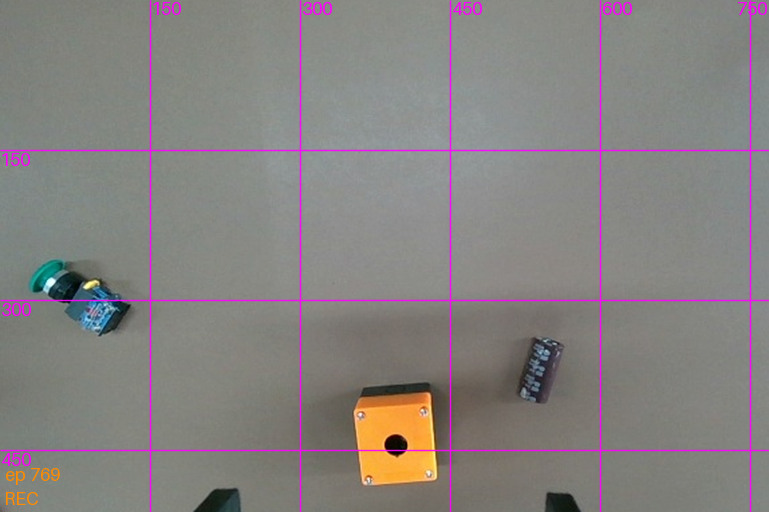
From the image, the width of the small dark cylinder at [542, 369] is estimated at 3.2 centimetres.
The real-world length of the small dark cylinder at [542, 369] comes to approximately 6.6 centimetres.
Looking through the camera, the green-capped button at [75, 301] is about 49.1 centimetres away.
